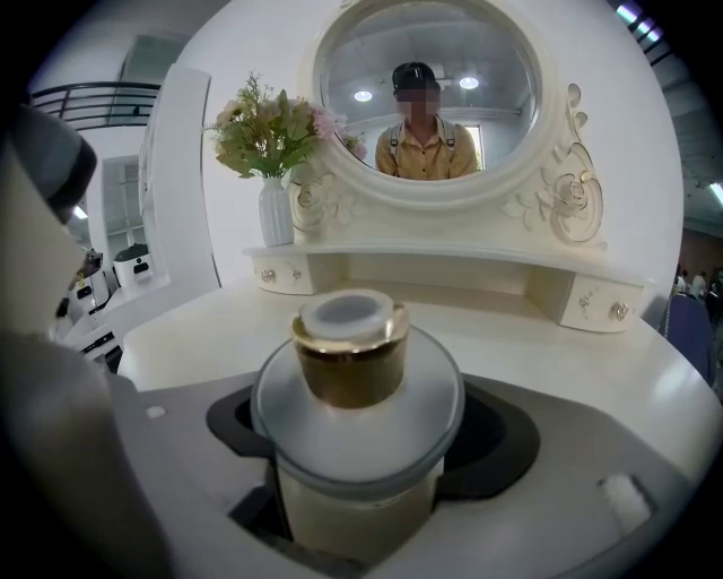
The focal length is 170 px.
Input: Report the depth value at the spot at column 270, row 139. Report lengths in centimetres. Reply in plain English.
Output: Its depth is about 22.5 centimeters.
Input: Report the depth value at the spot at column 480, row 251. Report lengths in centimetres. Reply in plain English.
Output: Its depth is about 16.2 centimeters.
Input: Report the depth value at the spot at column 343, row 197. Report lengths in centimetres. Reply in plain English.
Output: Its depth is about 31.0 centimeters.
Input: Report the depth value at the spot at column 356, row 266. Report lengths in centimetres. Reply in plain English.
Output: Its depth is about 35.2 centimeters.
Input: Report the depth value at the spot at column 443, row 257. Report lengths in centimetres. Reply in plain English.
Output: Its depth is about 27.6 centimeters.
